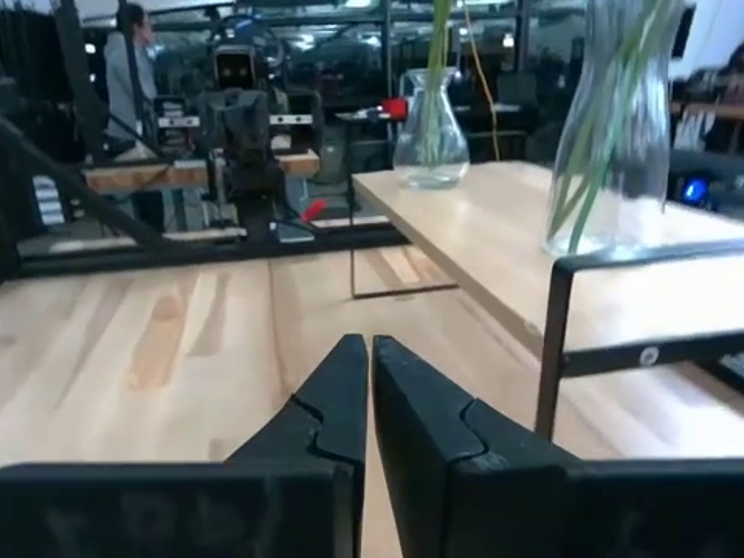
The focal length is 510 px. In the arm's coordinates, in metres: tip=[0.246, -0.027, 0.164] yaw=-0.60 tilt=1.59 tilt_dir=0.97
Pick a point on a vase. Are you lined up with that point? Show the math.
Vase: at (614, 149)
Spot straight below the gripper: below the image
Gap right in the image ≈ 0.126 m
Gap up in the image ≈ 0.148 m
Image right, in the arm's axes = (cos(yaw), sin(yaw)) = (cos(-0.60), sin(-0.60)) = (0.825, -0.565)
Image up, in the arm's axes = (-sin(yaw), cos(yaw)) = (0.565, 0.825)
Move = gap right × image right + gap up × image up = 0.126 × (0.825, -0.565) + 0.148 × (0.565, 0.825) = (0.188, 0.051) m
Goal = tip + move = (0.246, -0.027) + (0.188, 0.051) = (0.434, 0.024) m
Distance to move = √(0.188² + 0.051²) = 0.195 m
Lined up (within 0.02 m)? 0.195 ≥ 0.02, so no
